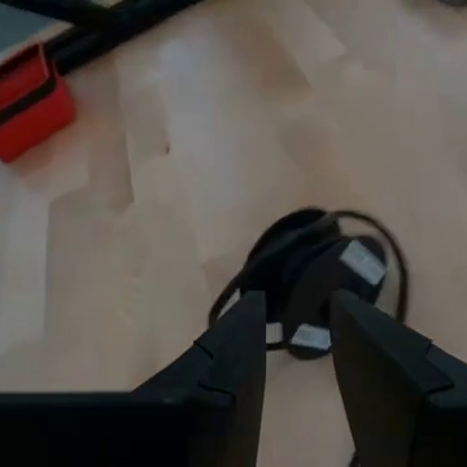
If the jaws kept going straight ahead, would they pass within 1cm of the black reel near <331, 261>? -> No
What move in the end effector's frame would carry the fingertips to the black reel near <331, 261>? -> Right by 2.1cm, down by 2.1cm, forward by 7.6cm
